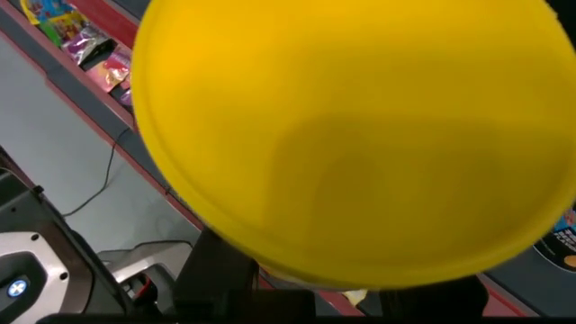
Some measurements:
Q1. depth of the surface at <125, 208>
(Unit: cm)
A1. Roughly 115.3 centimetres from the viewpoint.

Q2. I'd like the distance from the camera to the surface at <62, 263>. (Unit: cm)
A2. The surface at <62, 263> sits about 33.5 centimetres away.

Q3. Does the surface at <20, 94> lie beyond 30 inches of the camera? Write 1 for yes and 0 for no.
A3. 1

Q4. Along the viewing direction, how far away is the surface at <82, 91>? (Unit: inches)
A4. Somewhere near 48.1 inches.

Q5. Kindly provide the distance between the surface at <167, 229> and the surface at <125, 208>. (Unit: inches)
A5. 7.7 inches or so.

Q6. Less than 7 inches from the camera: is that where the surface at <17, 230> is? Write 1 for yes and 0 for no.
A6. 0

